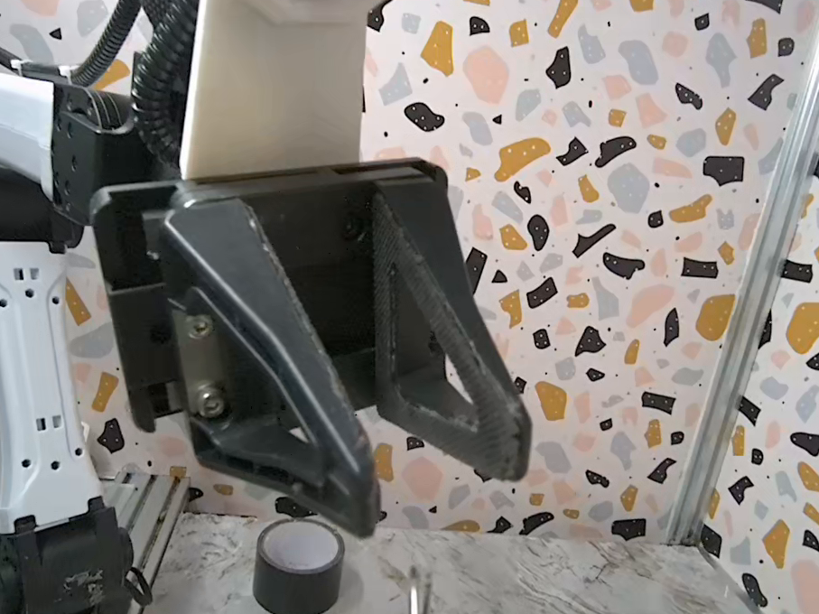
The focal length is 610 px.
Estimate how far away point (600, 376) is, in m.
0.858
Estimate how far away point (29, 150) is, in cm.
31.8
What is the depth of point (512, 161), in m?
0.771
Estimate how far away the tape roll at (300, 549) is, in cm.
61.0
